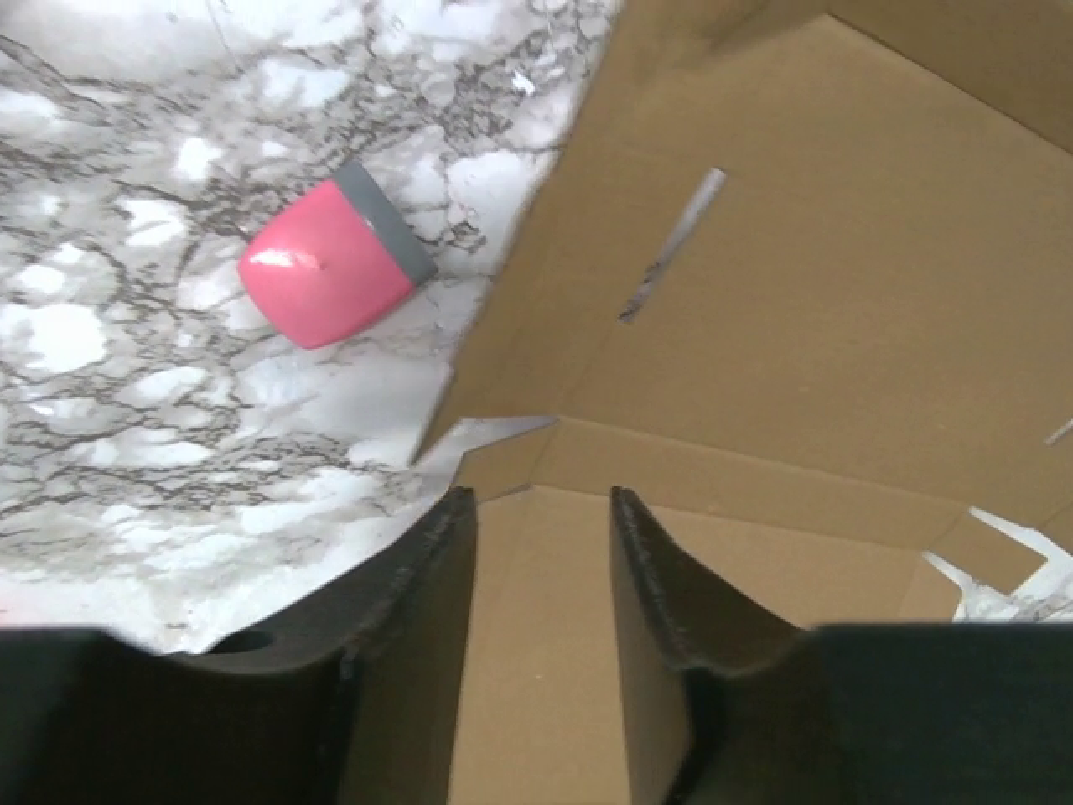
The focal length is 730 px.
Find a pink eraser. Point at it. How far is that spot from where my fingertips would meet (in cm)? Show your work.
Where the fingertips would meet: at (541, 503), depth ≈ 14.9 cm
Pink eraser: at (336, 260), depth ≈ 22.5 cm
Forward = object depth - fingertip depth = 22.5 - 14.9 = 7.6 cm
Right of the fingertips ≈ -6.7 cm
Down from the fingertips ≈ -6.5 cm
Distance = √(forward² + right² + down²) = √(7.6² + (-6.7)² + (-6.5)²) = 12.0 cm
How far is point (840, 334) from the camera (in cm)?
22.0
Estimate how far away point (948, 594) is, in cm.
33.9
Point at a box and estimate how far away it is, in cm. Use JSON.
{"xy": [953, 326], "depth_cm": 22.4}
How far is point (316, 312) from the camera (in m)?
0.226
